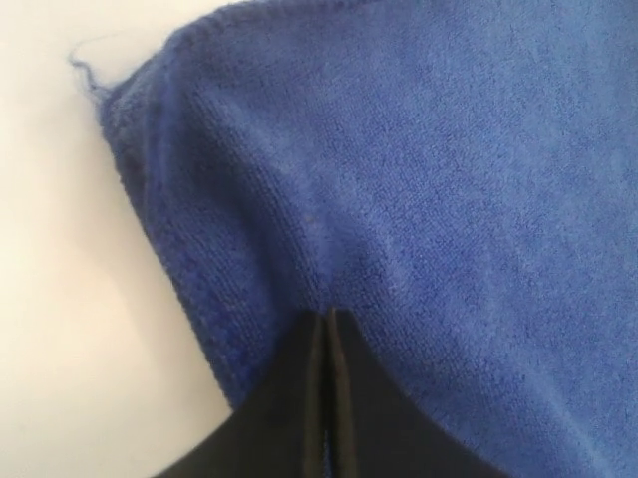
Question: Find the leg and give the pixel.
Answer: not visible

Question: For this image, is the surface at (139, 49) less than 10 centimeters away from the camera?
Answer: no

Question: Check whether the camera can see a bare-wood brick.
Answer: no

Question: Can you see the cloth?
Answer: yes

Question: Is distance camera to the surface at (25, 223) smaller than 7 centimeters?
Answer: no

